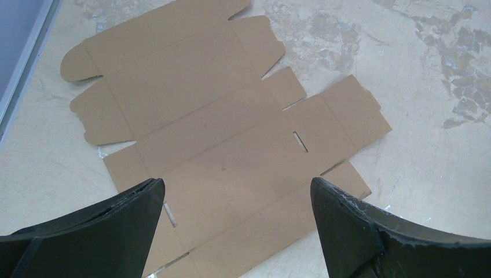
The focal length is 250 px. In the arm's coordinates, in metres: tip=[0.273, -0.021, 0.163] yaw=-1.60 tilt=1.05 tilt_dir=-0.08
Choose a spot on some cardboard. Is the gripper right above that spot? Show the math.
Cardboard: at (237, 150)
Where the gripper would land: (230, 190)
Offset right in the image ≈ 0.009 m
Offset up in the image ≈ 0.046 m
Image right, in the arm's axes = (cos(yaw), sin(yaw)) = (cos(-1.60), sin(-1.60)) = (-0.029, -1.000)
Image up, in the arm's axes = (-sin(yaw), cos(yaw)) = (1.000, -0.029)
Move = offset right × image right + offset up × image up = 0.009 × (-0.029, -1.000) + 0.046 × (1.000, -0.029) = (0.046, -0.010) m
Target = tip + move = (0.273, -0.021) + (0.046, -0.010) = (0.319, -0.031) m
Length of the move = √(0.046² + (-0.010)²) = 0.047 m
Lined up (within 0.02 m)? 0.047 ≥ 0.02, so no
